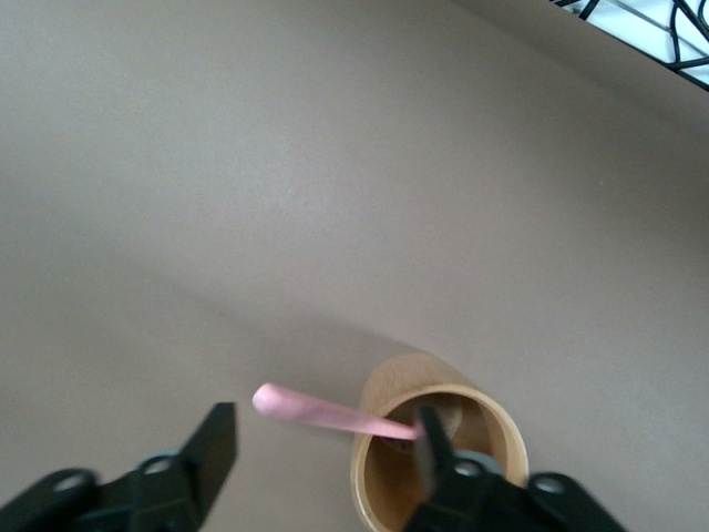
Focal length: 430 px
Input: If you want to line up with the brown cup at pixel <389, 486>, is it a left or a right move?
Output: right
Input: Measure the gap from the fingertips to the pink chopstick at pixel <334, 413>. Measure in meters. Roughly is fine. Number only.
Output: 0.01
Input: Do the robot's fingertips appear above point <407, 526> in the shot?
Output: yes
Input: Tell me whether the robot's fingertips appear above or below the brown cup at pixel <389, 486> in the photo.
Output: above
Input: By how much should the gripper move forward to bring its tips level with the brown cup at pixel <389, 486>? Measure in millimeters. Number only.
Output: 69
